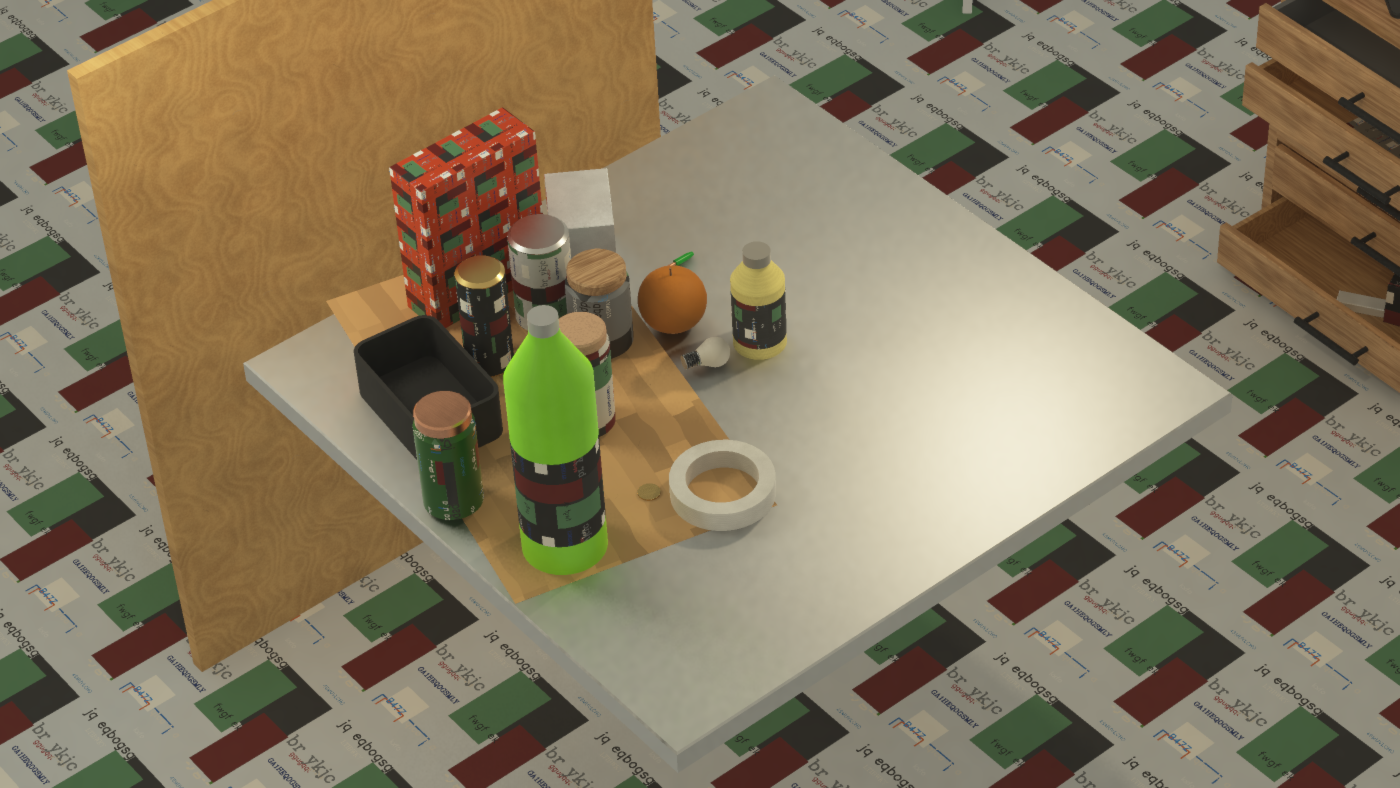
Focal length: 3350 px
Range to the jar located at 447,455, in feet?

11.0 ft

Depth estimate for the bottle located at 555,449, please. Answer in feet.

10.7 ft

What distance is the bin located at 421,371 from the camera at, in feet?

11.8 ft

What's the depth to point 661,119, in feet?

16.5 ft

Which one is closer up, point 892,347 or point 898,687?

point 892,347

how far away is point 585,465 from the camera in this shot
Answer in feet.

10.8 ft

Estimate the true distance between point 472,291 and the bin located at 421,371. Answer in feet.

0.5 ft

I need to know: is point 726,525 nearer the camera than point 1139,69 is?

yes

